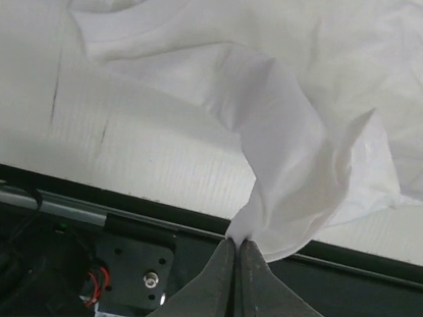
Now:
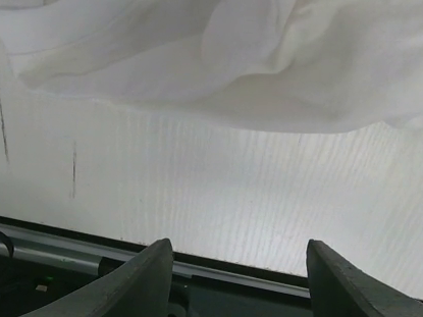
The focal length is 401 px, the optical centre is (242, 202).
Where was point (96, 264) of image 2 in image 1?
[103, 216]
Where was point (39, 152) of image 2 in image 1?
[79, 117]
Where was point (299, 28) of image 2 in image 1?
[274, 46]
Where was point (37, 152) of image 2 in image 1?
[77, 117]
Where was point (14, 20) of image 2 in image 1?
[92, 19]
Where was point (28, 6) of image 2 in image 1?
[102, 12]
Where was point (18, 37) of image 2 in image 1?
[92, 30]
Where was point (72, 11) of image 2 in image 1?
[133, 19]
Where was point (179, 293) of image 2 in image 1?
[169, 242]
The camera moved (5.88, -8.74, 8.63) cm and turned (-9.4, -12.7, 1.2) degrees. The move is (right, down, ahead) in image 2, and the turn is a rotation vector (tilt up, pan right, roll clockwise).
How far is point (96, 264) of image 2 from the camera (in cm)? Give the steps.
In image 1: (103, 216)
Lens distortion: small
Corrected for the turn = (103, 216) rotated by (9.4, 12.7, -1.2) degrees = (196, 152)
Parallax in y = 152 - 264 = -112 px
Pixels from centre = 152 - 202 = -50 px
Depth = (focal length · move down - pixels from centre · move ahead) / parallax = (401 · (-8.74) - (-50) · 8.63) / (-112) = (-3504.74 - (-431.5)) / (-112) = -3073.24 / (-112) = 27.4 cm
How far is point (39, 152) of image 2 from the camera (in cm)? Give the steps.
In image 1: (79, 117)
Lens distortion: small
Corrected for the turn = (79, 117) rotated by (9.4, 12.7, -1.2) degrees = (168, 55)
Parallax in x = 168 - 39 = 129 px
Pixels from centre = 168 - 242 = -74 px
Depth = (focal length · move right - pixels from centre · move ahead) / parallax = (401 · 5.88 - (-74) · 8.63) / 129 = (2357.88 - (-638.62)) / 129 = 2996.5 / 129 = 23.2 cm
